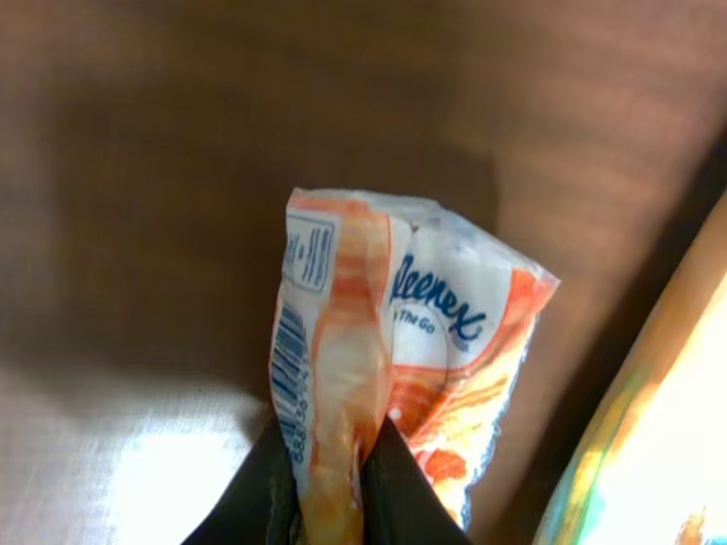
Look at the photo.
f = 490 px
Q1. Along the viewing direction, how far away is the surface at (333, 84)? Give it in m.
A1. 0.093 metres

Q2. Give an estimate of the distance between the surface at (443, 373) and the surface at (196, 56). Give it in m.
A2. 0.071 metres

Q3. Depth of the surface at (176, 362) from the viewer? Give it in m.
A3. 0.098 metres

